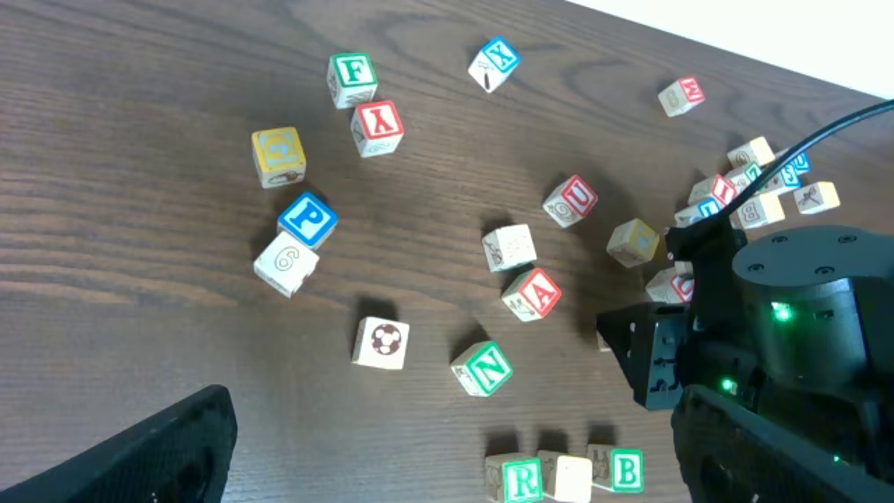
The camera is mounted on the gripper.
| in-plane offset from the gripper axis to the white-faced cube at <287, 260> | Left: 10.6 cm, then down: 6.2 cm. |
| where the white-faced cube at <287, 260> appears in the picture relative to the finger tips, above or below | Above. |
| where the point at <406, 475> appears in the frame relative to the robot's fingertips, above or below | Below. |
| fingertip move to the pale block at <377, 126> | Left: 5.5 cm, then up: 0.6 cm, then forward: 28.0 cm. |
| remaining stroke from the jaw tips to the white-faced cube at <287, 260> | 19.1 cm. |
